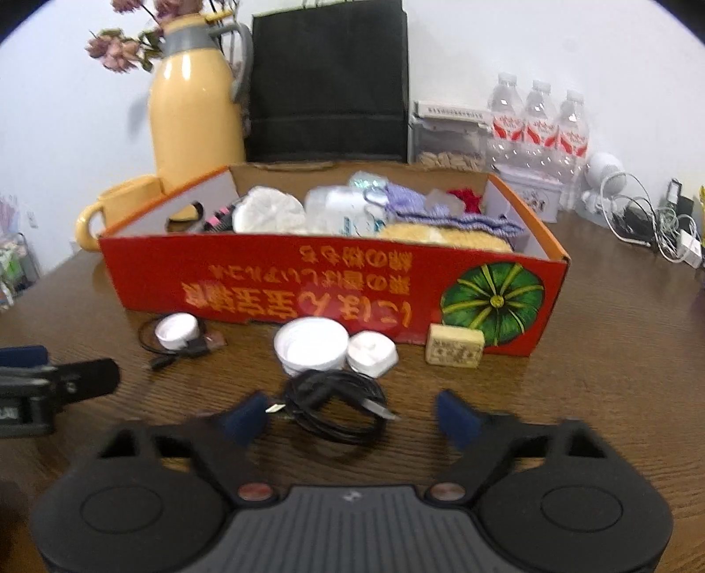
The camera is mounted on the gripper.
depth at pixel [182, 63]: 29cm.
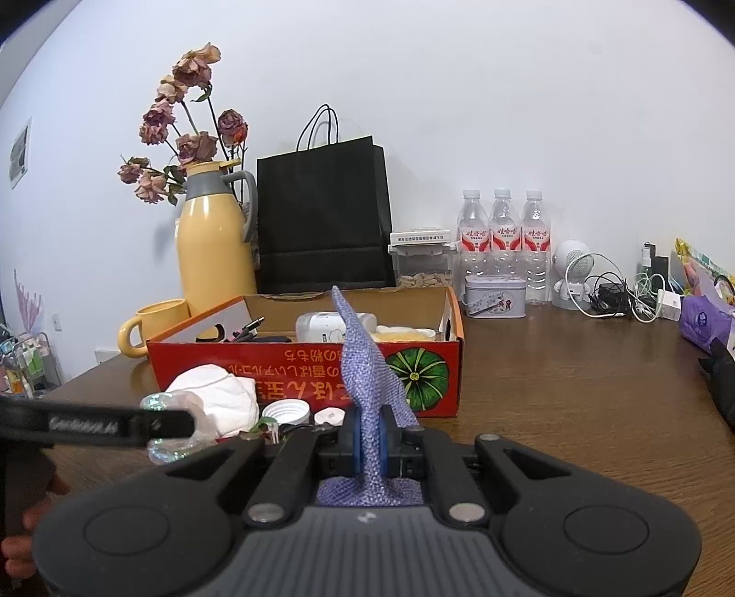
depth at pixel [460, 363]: 26cm.
